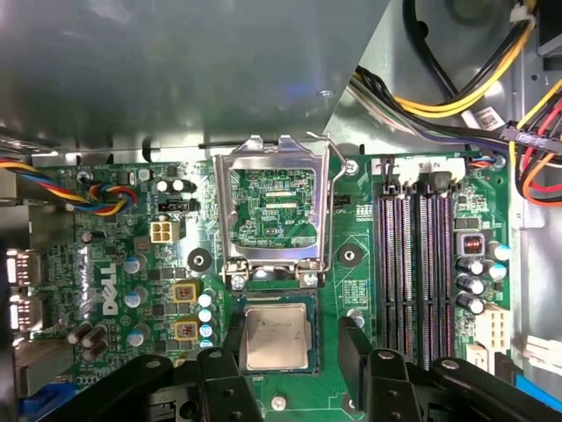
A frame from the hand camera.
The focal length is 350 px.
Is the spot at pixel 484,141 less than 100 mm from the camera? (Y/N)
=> N
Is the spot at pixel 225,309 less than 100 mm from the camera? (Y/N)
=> N
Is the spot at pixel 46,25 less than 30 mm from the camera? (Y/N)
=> N
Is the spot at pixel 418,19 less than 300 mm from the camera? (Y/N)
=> Y
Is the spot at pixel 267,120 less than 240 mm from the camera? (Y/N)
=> Y
